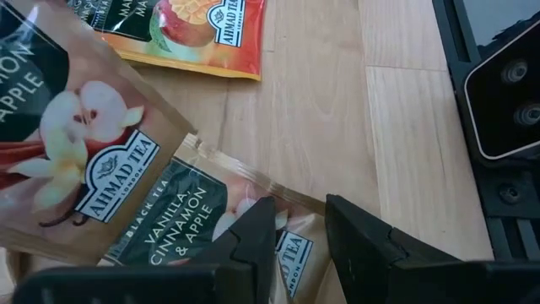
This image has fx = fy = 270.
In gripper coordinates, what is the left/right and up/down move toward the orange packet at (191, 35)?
Left: 4.6 cm / up: 6.4 cm
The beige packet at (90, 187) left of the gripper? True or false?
True
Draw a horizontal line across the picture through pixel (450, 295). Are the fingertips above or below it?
Above
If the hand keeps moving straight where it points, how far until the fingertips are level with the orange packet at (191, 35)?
3.4 cm
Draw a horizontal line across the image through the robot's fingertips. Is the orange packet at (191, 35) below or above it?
Above
